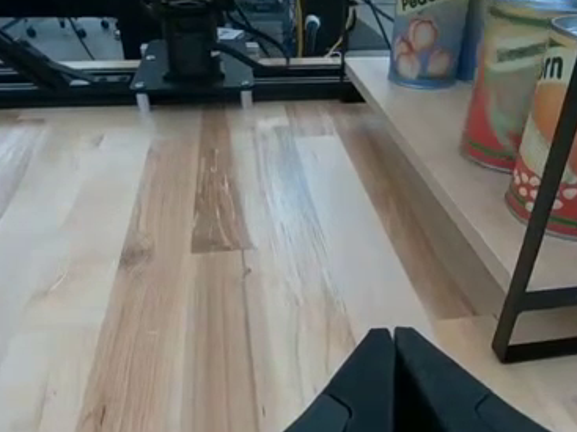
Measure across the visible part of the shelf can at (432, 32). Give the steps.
Physical size ≈ 6.2 cm
Opposite edges: (393, 29), (462, 35)
Apparent size = sqrt((462 - 393)^2 + (35 - 29)^2) = 69 px
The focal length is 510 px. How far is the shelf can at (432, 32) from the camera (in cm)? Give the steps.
Distance from the camera = focal length * physical size / apparent size = 510 * 6.2 / 69 = 45.8 cm
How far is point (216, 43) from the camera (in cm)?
53.8
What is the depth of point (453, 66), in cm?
47.7
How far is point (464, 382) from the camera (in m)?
0.078
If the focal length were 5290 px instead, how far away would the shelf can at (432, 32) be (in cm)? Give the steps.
Distance from the camera = focal length * physical size / apparent size = 5290 * 6.2 / 69 = 475.3 cm
